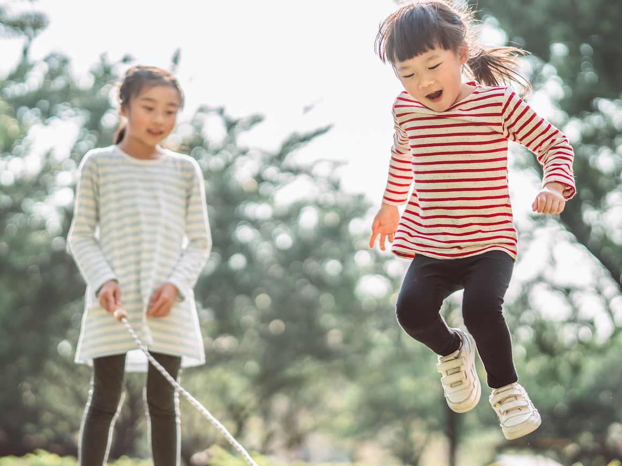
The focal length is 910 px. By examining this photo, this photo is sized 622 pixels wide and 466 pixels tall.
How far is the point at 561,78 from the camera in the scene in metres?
16.4

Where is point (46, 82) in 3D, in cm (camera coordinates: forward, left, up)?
(2180, 627, 356)

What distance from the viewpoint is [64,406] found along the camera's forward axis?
3173cm

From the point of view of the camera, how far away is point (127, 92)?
4.80m

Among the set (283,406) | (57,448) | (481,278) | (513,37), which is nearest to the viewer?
(481,278)

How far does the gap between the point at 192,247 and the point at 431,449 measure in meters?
72.8

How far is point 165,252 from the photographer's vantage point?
475 cm

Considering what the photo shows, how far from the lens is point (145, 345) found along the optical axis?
4553mm

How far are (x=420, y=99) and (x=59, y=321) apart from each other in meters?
21.4

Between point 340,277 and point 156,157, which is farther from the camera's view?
point 340,277

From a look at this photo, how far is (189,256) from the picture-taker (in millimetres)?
4808

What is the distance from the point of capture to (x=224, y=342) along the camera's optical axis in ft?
89.5

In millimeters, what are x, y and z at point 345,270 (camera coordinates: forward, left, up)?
(28157, -1073, -1159)

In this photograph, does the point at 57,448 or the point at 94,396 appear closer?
the point at 94,396

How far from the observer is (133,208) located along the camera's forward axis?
186 inches

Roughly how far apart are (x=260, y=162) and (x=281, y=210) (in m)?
4.07

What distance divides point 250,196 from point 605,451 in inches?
1130

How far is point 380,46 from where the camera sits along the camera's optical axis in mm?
4184

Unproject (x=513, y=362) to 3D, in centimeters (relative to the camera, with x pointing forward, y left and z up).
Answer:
(402, -90, -58)

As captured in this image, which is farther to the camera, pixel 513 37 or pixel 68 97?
pixel 68 97

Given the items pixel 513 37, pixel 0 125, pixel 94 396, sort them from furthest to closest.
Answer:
pixel 513 37 > pixel 0 125 > pixel 94 396

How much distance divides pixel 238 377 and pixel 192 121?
1592cm

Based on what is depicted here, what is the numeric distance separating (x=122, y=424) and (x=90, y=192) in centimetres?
2162
